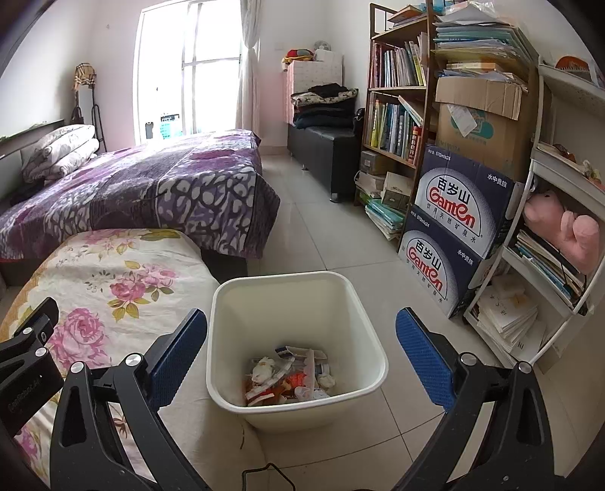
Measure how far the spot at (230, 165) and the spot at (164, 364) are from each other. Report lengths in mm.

677 mm.

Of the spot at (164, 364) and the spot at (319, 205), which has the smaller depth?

The spot at (164, 364).

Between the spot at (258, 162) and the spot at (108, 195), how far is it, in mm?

588 mm.

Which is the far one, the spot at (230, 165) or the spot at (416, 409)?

The spot at (230, 165).

